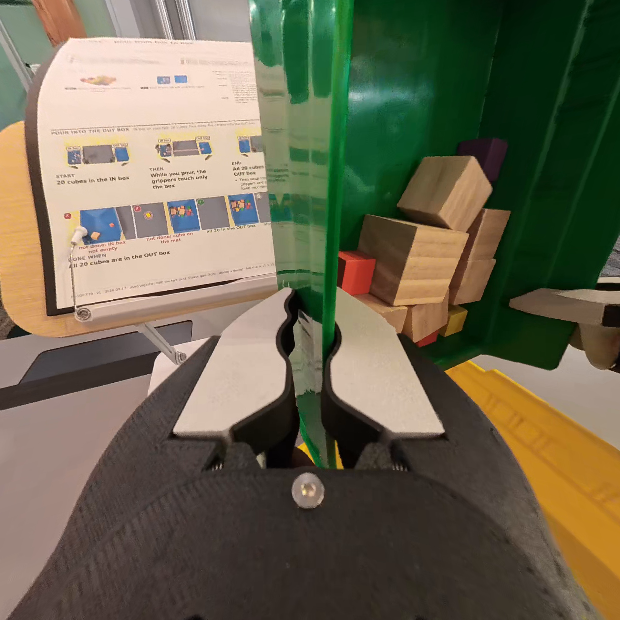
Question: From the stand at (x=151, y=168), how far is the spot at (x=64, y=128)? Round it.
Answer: 4 inches.

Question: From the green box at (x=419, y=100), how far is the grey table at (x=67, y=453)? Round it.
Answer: 20 inches.

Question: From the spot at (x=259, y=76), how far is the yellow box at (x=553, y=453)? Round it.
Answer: 14 inches.

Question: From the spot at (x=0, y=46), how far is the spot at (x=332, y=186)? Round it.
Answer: 179 inches.

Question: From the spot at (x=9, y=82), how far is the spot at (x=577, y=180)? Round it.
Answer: 204 inches.

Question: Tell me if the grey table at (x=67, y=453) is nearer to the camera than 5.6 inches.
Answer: Nope.

